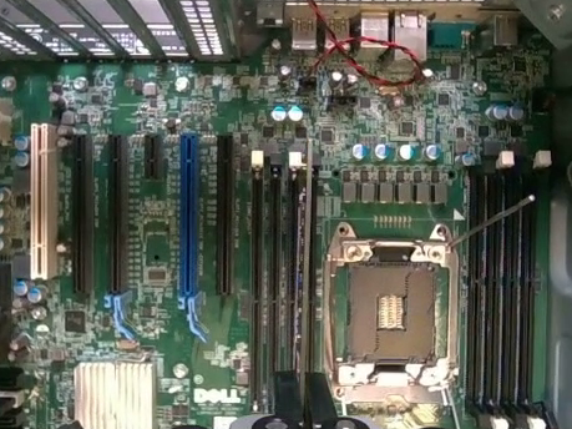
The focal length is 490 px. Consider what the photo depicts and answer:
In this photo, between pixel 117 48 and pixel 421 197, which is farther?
pixel 421 197

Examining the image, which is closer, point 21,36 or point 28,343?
point 21,36

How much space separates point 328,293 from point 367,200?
0.191 ft

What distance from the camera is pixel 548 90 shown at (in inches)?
11.15

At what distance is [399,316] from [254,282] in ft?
0.282

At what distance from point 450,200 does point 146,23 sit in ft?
0.626

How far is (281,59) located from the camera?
28.1 cm

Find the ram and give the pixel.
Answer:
(307, 271)

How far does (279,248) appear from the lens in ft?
0.928

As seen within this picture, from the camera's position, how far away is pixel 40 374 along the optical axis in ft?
0.919

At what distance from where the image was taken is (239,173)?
0.282 m

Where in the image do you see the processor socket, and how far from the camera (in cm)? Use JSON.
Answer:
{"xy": [389, 308], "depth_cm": 28.8}

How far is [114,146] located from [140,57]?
2.09 inches

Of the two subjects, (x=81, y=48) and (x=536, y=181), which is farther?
(x=536, y=181)

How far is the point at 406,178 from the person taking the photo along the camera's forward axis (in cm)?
28.7

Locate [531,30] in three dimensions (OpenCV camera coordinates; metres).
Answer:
(0.139, -0.104, 0.280)

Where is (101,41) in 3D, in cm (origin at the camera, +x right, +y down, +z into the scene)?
(-9.5, -8.9, 24.4)

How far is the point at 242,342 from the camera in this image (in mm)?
287

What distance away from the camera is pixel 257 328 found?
0.931ft
